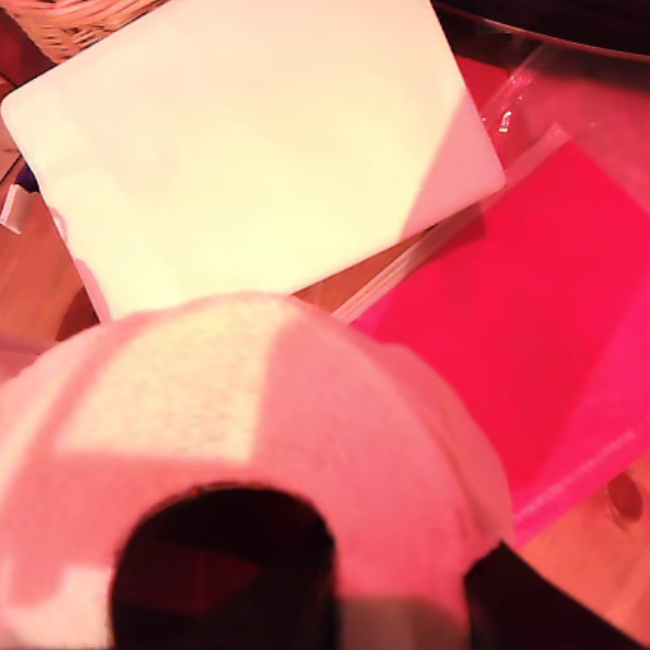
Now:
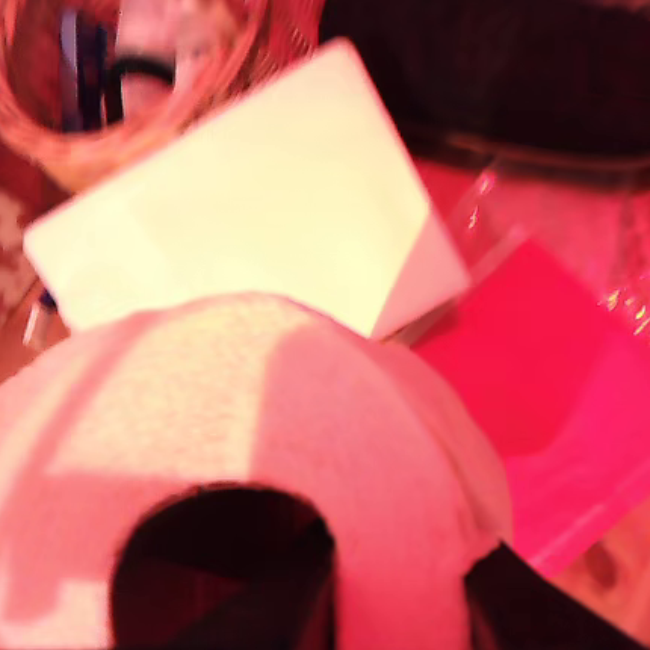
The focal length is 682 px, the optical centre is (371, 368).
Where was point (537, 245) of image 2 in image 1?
[578, 149]
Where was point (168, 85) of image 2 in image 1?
out of view
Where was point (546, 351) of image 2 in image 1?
[581, 266]
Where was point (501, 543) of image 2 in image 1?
on the gripper
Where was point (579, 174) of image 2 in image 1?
[629, 71]
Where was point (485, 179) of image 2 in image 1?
[523, 73]
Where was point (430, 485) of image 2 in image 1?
moved
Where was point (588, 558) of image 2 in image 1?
[613, 488]
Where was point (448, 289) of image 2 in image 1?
[481, 188]
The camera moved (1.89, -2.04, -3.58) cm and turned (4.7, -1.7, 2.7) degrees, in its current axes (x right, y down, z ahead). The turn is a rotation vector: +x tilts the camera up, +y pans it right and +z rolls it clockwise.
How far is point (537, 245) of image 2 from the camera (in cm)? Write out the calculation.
In image 1: (578, 149)
Lens distortion: small
Without the rotation = (578, 149) rotated by (-4.7, 1.7, -2.7) degrees = (586, 198)
Shift in x = 586 - 537 = 49 px
Pixels from centre = 586 - 371 = 215 px
Depth = (focal length * move right - pixels from centre * move ahead) / shift = (682 * 1.89 - 215 * (-3.58)) / 49 = (1288.98 - (-769.7)) / 49 = 2058.68 / 49 = 42.0 cm
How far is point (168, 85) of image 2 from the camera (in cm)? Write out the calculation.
In image 1: out of view, so can't triangulate
Estimated depth ≈ 45.4 cm
